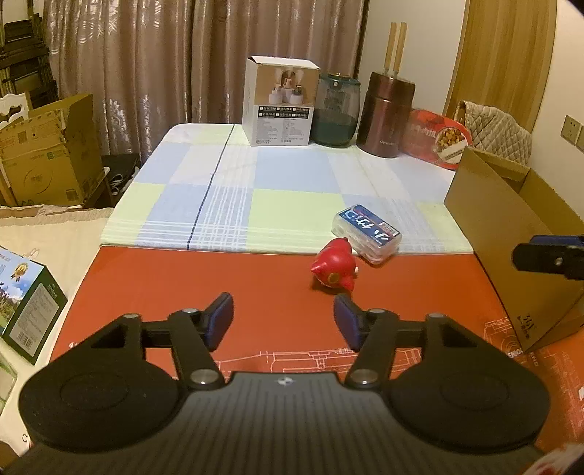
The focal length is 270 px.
Query: Depth to the open cardboard box located at 511,234, please. [meters] No need to be exact.
Result: Its depth is about 0.28 meters.
Query: Figure out the depth difference between the red food bowl located at 436,140 and the closer white carton located at 279,100
[meters] No need to be exact.
Result: 0.09 meters, approximately.
Query: need distance the red mat located at 218,277 to the spot at 156,58
[meters] No need to be exact.
Result: Straight line: 1.42 meters.
Query: For the spot at 400,153 and the blue label located at 367,228, whose distance to the camera is larger?
Result: Farther: the spot at 400,153
Query: depth from camera for the spot at 326,52
[meters] No need to be exact.
Result: It's 1.24 meters away.
